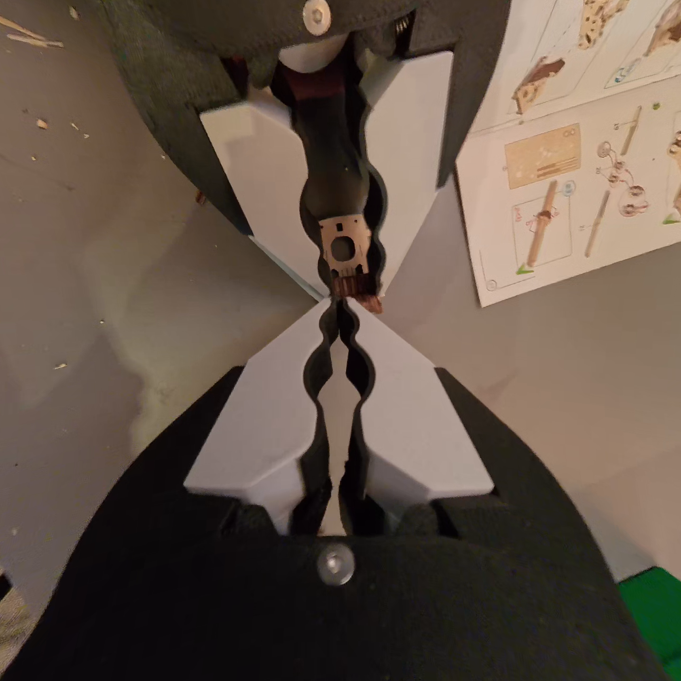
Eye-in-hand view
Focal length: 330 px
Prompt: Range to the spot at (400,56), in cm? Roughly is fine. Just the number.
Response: 9

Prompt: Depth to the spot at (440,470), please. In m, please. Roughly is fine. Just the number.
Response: 0.07

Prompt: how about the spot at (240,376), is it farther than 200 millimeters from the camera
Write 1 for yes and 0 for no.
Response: 0

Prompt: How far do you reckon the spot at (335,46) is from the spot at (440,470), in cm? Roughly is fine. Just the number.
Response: 15

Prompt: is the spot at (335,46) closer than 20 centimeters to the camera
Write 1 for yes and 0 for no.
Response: 1

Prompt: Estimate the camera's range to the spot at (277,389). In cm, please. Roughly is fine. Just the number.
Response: 9

